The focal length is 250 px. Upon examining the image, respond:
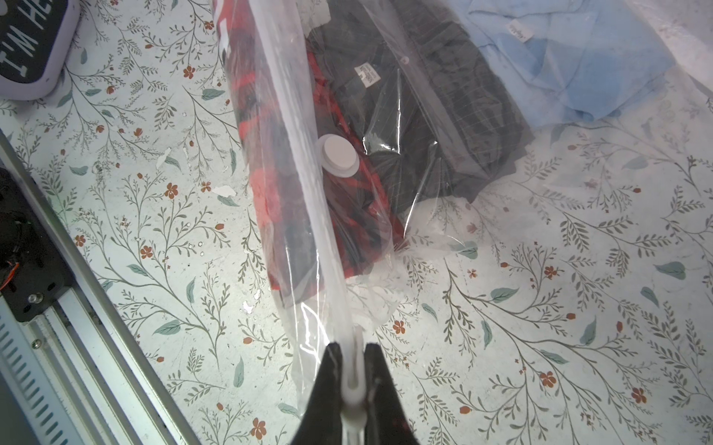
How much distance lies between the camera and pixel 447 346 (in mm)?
278

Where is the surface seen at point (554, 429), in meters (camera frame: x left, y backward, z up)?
(-0.210, -0.260, -0.207)

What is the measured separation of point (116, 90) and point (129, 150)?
9.3cm

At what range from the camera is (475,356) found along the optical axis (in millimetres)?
275

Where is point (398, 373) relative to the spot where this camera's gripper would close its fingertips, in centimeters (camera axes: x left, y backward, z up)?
(-4.9, -18.0, -11.1)

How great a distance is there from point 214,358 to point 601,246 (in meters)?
0.47

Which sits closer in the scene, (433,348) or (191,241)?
(433,348)

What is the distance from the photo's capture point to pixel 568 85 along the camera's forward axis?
1.060 ft

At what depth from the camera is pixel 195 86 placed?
0.35 m

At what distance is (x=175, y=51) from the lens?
1.195 ft

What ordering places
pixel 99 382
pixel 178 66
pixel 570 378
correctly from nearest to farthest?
pixel 570 378 → pixel 99 382 → pixel 178 66

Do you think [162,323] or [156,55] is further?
[156,55]

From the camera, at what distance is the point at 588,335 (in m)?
0.27

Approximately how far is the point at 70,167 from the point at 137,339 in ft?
0.80

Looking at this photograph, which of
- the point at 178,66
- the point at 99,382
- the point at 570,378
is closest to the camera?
the point at 570,378

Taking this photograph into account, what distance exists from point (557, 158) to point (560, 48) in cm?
14.7

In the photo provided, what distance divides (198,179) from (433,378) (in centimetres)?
36.5

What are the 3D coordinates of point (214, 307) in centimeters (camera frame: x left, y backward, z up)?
(16.7, -29.9, -10.1)

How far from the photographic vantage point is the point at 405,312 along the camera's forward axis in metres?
0.29

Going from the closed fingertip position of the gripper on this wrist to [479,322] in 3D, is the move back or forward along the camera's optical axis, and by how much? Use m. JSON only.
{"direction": "forward", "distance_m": 0.185}

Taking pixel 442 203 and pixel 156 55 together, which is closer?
pixel 442 203

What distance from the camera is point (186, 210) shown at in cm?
32.2

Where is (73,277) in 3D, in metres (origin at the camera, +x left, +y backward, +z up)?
(0.354, -0.314, -0.070)

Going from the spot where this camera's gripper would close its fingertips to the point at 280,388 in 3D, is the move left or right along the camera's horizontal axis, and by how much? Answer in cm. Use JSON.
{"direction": "left", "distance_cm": 8.3}

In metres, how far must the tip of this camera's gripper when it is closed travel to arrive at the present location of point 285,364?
0.23

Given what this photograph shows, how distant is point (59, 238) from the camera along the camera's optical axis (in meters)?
0.32

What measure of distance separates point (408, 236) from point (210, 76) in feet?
1.13
